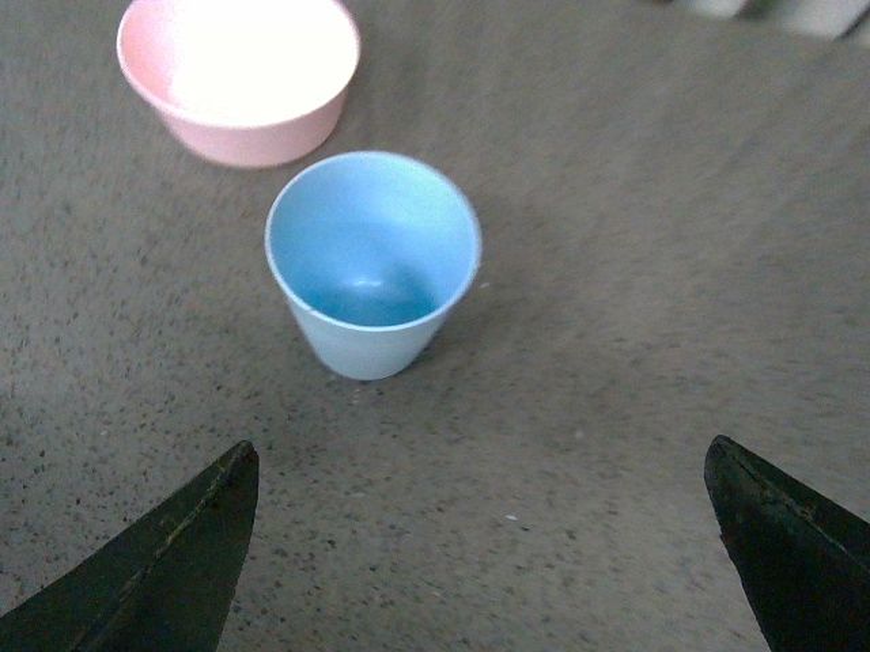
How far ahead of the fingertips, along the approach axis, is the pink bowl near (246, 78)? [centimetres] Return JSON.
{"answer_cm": 28.8}
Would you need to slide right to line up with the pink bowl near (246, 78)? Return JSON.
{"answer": false}
